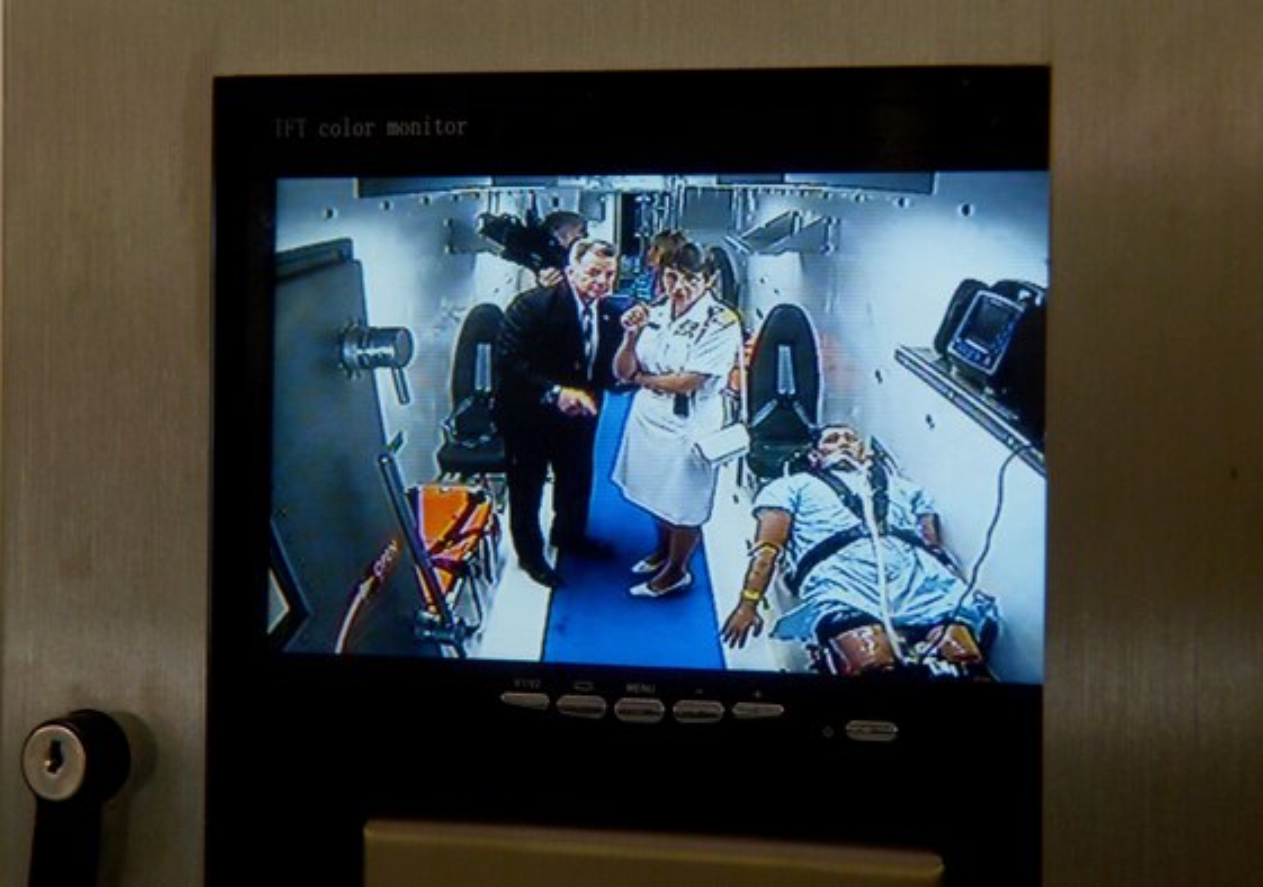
Estimate the distance from the camera to the monitor screen near (x=773, y=372).
=> about 0.498 m
